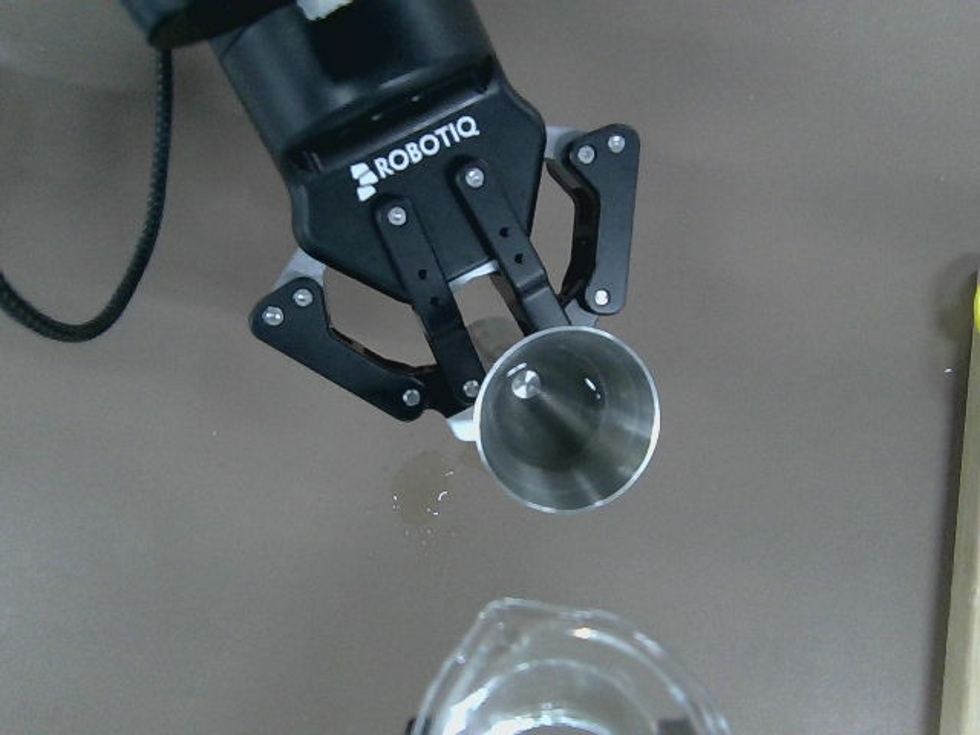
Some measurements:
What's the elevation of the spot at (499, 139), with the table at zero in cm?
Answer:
18 cm
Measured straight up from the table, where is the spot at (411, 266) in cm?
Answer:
18 cm
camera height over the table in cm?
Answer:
38 cm
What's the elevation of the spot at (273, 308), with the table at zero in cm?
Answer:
18 cm
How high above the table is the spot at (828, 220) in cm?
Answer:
0 cm
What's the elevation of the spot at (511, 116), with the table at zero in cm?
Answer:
18 cm
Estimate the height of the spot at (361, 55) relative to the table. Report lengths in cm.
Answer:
21 cm
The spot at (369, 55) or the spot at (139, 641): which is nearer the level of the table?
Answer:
The spot at (139, 641)
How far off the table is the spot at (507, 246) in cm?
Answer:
18 cm
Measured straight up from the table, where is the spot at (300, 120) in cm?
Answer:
20 cm
